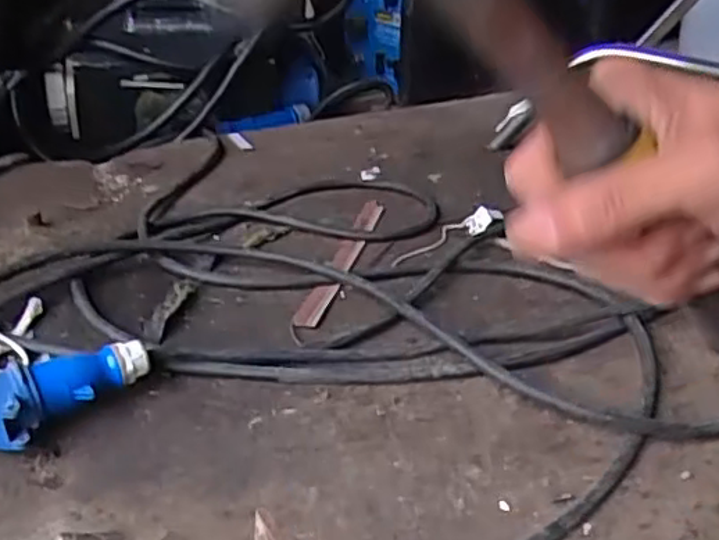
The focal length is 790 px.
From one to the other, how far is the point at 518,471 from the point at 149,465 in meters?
0.281

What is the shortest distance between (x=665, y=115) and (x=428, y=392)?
449 millimetres

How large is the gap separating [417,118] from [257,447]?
0.856 m

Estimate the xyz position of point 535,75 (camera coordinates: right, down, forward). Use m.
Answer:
(0.054, -0.060, 0.245)

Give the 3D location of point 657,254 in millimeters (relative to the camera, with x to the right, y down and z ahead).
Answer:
(104, -5, 279)

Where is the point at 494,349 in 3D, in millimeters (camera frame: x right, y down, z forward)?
(124, 72, 725)

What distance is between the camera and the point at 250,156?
116.6 cm

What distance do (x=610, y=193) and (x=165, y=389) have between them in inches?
19.78

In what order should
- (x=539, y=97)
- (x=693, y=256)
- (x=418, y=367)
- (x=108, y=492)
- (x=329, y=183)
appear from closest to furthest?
(x=539, y=97) → (x=693, y=256) → (x=108, y=492) → (x=418, y=367) → (x=329, y=183)

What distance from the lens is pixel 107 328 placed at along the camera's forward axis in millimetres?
718

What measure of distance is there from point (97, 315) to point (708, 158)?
23.55 inches

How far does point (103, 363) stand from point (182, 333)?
0.378 feet

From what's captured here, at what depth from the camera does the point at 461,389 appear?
0.687 m

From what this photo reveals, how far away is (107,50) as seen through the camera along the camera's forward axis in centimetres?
121.8

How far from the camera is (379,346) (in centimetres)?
73.7

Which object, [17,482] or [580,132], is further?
[17,482]

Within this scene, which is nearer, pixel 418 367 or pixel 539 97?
pixel 539 97

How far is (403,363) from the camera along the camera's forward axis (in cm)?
71.4

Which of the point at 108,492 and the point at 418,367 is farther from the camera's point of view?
the point at 418,367

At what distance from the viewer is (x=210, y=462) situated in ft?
1.976

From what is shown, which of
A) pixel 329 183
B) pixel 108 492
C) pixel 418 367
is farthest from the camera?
pixel 329 183

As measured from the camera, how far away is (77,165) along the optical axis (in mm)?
1107

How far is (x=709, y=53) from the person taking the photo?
4.333ft
